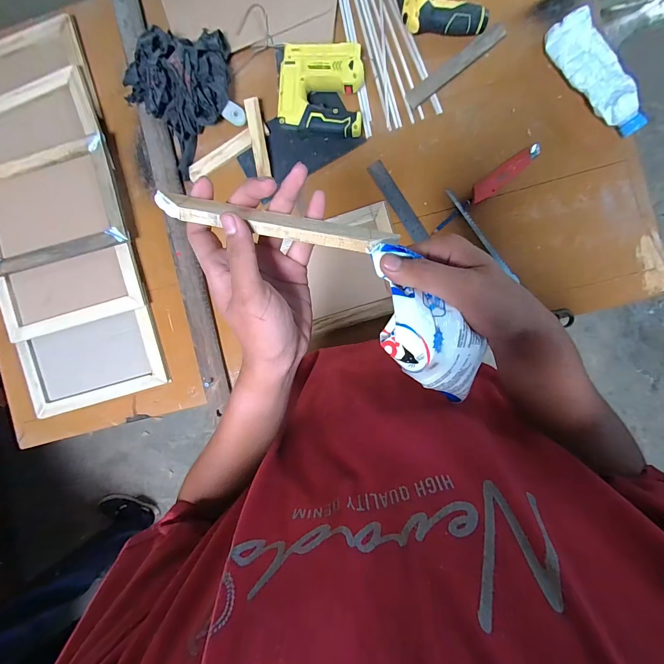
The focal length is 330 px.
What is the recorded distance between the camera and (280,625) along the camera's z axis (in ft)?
0.549

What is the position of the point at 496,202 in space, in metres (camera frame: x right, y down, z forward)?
(0.302, -0.237, 0.599)

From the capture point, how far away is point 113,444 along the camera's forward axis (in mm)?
1591

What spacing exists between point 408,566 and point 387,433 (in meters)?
0.110

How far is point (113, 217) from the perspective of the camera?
621 mm

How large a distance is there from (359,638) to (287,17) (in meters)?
0.862

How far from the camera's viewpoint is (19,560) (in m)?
1.339

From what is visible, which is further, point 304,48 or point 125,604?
point 304,48

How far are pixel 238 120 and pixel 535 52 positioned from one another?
1.769 feet

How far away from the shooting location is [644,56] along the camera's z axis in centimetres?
133.5

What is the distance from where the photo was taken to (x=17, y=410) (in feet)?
2.219

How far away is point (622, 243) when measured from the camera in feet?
1.888

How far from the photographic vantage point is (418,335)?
24.0 centimetres

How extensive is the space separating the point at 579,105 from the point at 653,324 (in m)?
1.158

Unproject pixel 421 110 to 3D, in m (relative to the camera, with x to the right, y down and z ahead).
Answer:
(0.165, -0.406, 0.599)

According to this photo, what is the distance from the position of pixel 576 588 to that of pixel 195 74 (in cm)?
80.5

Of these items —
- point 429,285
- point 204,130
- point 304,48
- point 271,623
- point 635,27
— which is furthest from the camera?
point 635,27

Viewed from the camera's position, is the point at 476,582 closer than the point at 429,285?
Yes

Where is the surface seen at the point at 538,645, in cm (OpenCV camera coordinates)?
(9.5, 14.4, 15.0)

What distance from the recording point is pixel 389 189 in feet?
1.999

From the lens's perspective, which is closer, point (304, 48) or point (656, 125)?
point (304, 48)

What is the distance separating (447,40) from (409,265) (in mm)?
601

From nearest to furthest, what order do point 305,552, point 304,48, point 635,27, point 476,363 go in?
point 305,552 → point 476,363 → point 304,48 → point 635,27
